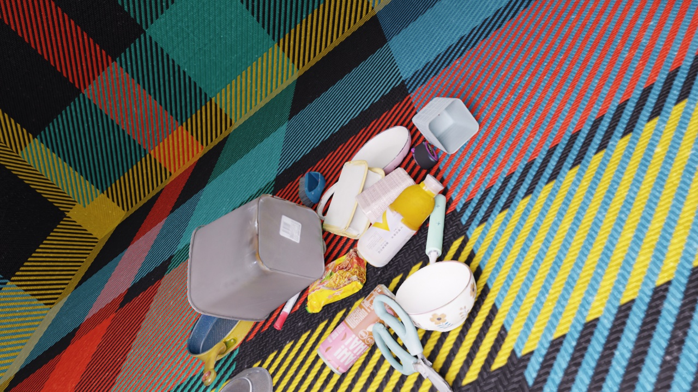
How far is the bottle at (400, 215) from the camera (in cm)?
89.6
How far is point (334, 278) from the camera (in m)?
0.933
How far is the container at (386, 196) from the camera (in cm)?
97.3
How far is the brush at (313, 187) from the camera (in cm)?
135.5
